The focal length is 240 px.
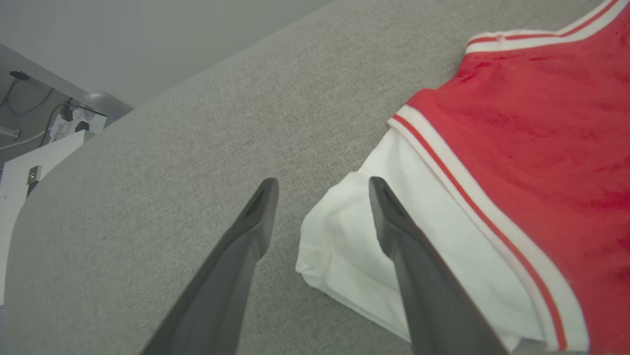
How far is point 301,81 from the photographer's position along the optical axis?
19.0 centimetres

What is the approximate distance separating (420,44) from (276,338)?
22.1cm

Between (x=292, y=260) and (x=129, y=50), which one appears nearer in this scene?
(x=292, y=260)

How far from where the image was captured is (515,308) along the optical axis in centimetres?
11.4

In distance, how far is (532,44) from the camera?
0.487 feet

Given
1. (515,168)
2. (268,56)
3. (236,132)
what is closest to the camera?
(515,168)

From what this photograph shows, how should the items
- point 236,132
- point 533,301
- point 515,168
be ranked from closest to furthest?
point 533,301
point 515,168
point 236,132

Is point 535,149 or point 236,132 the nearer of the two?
point 535,149

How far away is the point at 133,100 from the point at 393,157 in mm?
526

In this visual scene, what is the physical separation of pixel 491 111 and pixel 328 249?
0.415 ft

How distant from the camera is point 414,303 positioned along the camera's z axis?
6.2 cm

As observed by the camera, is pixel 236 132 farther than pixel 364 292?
Yes

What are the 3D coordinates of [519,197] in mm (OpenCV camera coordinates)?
(111, 15, 127)

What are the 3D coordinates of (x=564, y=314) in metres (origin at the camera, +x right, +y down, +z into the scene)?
(0.117, 0.068, 0.105)

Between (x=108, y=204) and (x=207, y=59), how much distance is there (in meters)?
0.339

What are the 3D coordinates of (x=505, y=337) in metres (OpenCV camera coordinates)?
(0.095, 0.084, 0.114)

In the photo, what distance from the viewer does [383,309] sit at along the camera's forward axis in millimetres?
131

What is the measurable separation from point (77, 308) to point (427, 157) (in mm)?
276

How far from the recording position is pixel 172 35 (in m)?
0.381

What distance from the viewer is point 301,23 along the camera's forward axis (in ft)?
0.728

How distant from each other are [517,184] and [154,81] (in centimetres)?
54.4

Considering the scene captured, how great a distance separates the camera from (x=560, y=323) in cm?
10.4

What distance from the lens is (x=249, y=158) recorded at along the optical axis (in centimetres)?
17.6
